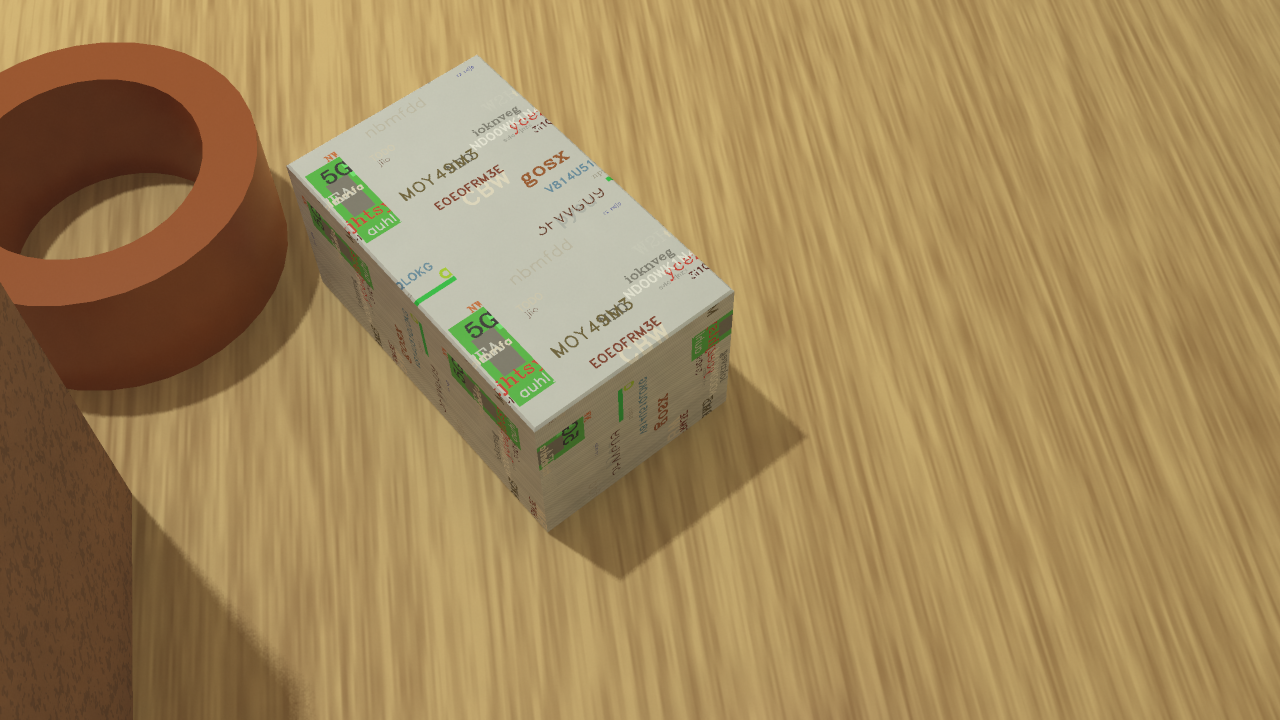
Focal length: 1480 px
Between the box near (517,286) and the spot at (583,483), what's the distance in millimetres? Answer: 64
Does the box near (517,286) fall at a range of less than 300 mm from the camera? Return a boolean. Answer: False
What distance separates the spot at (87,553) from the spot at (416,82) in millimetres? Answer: 231
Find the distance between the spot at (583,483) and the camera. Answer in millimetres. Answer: 448
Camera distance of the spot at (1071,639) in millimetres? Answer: 434
